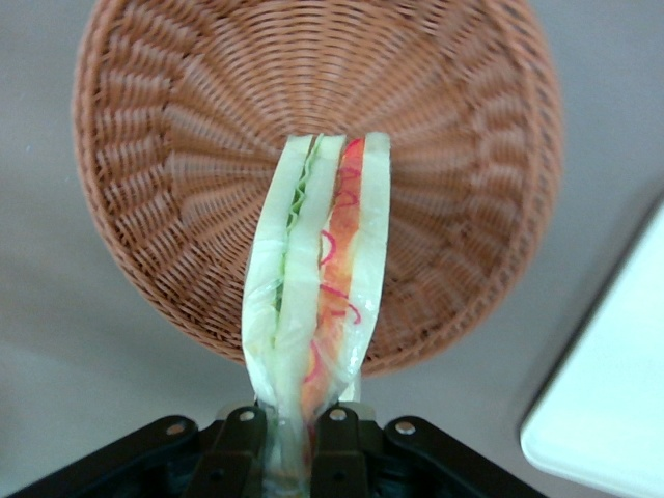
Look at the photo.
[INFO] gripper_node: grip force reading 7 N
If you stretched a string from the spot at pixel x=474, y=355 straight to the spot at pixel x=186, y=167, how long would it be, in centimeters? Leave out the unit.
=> 27.0
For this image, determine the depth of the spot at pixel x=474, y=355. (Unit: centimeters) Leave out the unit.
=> 33.1
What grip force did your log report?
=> 7 N
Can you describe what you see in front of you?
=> My dark gripper is holding a sandwich in clear plastic wrap, with green and reddish-orange fillings showing between white bread. Behind it is a round, brown woven basket on a grey surface. A pale, flat object with rounded corners is partly visible on the right.
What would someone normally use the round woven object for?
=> Holding or serving food
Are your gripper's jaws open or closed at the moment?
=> Closed on something
